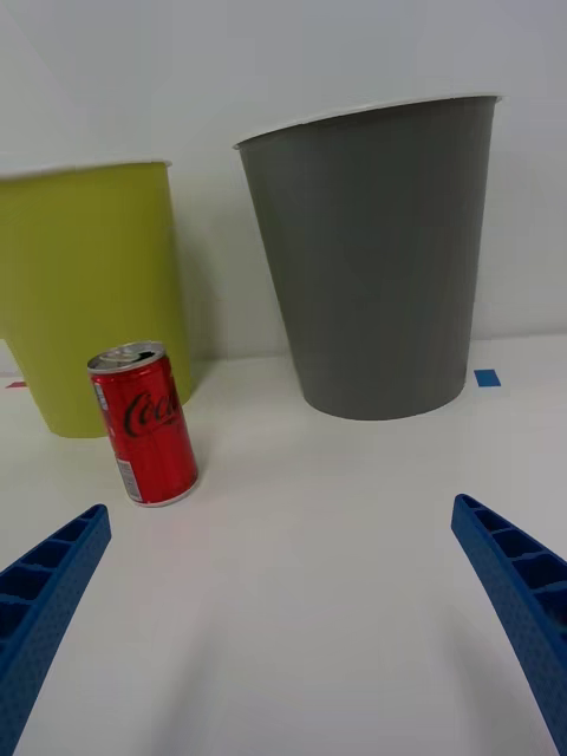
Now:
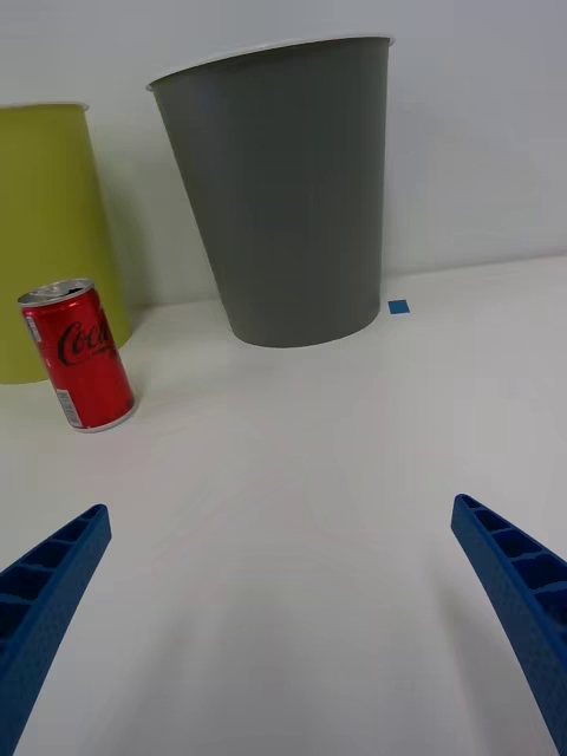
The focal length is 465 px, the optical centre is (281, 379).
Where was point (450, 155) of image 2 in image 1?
[547, 215]
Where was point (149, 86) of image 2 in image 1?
[236, 146]
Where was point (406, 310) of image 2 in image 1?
[497, 382]
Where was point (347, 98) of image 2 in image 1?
[448, 160]
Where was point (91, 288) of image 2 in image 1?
[163, 355]
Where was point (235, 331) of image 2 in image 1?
[307, 397]
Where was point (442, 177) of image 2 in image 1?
[536, 238]
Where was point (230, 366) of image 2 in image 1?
[301, 438]
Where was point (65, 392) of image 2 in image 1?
[127, 464]
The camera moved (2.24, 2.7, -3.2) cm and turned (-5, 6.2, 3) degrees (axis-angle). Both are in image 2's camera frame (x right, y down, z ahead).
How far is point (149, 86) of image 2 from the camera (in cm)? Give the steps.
In image 1: (236, 146)
Lens distortion: small
With the camera's turn undone = (236, 146) rotated by (5, -6.2, -3) degrees = (167, 92)
Shift in x = 167 - 149 = 18 px
Pixels from centre = 167 - 281 = -114 px
Depth = (focal length * move right - pixels from centre * move ahead) / shift = (465 * 2.24 - (-114) * (-3.2)) / 18 = (1041.6 - 364.8) / 18 = 676.8 / 18 = 37.6 cm
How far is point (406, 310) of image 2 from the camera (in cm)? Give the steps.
In image 1: (497, 382)
Lens distortion: small
With the camera's turn undone = (497, 382) rotated by (5, -6.2, -3) degrees = (438, 332)
Shift in x = 438 - 406 = 32 px
Pixels from centre = 438 - 281 = 157 px
Depth = (focal length * move right - pixels from centre * move ahead) / shift = (465 * 2.24 - 157 * (-3.2)) / 32 = (1041.6 - (-502.4)) / 32 = 1544 / 32 = 48.2 cm
